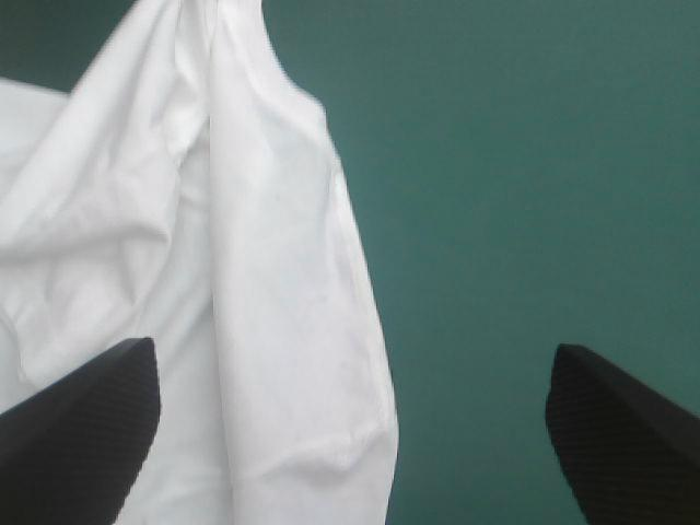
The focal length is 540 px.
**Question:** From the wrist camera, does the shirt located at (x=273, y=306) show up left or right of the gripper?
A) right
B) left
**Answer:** B

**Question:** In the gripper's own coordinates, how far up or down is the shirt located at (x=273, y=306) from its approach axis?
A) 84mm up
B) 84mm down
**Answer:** B

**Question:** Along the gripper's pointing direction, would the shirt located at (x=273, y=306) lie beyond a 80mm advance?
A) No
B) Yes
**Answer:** B

